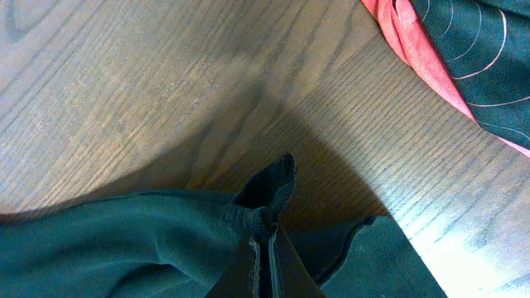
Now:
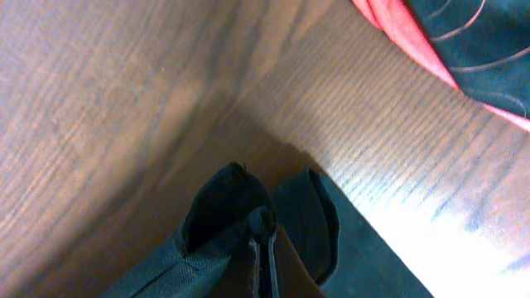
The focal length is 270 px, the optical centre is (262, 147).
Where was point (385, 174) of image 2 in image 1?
[404, 189]
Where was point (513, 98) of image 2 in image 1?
[522, 133]
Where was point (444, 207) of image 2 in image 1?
[456, 223]
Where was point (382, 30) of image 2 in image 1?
[410, 66]
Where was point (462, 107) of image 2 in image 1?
[478, 136]
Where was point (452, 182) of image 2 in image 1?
[465, 201]
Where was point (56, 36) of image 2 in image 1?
[130, 52]
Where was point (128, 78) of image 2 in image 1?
[187, 90]
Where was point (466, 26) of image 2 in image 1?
[484, 70]
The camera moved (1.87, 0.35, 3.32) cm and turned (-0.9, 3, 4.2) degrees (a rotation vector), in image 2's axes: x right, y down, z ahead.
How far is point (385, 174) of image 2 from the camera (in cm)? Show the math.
In image 1: (404, 189)
Lens distortion: small
Without the rotation = (404, 189) rotated by (0.9, -3, -4.2) degrees = (389, 174)
Parallax in x = 389 - 385 = 4 px, too small to triangulate
Depth by eye ~ 18.7 cm
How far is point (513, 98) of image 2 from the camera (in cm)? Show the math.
In image 1: (522, 133)
Lens distortion: small
Without the rotation = (522, 133) rotated by (0.9, -3, -4.2) degrees = (495, 112)
Parallax in x = 495 - 513 = -18 px
Pixels from centre = 495 - 262 = 233 px
Depth = (focal length * move right - pixels from centre * move ahead) / parallax = (270 * 1.87 - 233 * 3.32) / (-18) = (504.9 - 773.56) / (-18) = -268.66 / (-18) = 14.9 cm
